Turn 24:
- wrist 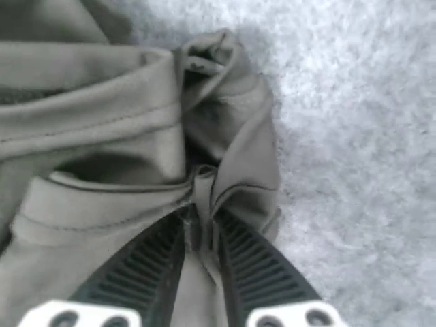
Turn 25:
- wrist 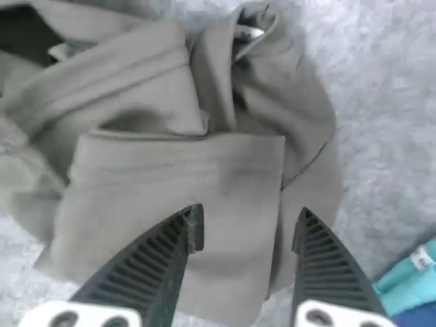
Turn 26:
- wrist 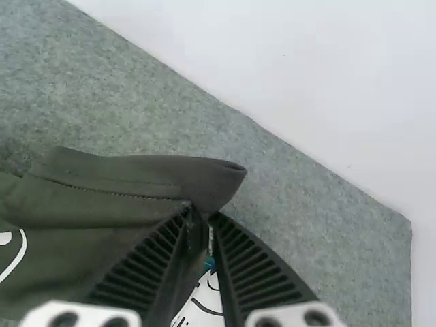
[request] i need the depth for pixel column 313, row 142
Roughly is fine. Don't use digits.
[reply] fifty-four centimetres
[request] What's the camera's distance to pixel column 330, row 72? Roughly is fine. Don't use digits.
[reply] forty-two centimetres
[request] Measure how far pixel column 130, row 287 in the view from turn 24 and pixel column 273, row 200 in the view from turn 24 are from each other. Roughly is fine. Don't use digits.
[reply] seven centimetres
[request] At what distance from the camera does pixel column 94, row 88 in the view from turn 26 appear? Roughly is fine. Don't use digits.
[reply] forty-three centimetres
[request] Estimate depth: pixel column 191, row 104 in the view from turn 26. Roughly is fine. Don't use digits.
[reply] forty-nine centimetres
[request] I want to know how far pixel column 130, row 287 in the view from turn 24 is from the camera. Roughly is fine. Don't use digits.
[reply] eight centimetres
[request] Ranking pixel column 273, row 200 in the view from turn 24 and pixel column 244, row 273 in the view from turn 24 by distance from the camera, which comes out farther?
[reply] pixel column 273, row 200 in the view from turn 24
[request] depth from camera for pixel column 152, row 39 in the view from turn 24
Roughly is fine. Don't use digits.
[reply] twelve centimetres
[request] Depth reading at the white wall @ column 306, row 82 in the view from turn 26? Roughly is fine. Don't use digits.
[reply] forty-five centimetres
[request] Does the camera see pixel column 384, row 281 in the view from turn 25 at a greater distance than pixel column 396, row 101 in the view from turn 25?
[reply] yes
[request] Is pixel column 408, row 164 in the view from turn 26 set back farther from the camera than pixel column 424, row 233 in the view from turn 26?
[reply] no
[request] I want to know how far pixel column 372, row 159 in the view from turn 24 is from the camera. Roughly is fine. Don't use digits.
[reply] fourteen centimetres
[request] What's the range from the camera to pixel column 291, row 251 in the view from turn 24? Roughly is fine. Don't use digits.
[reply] sixteen centimetres
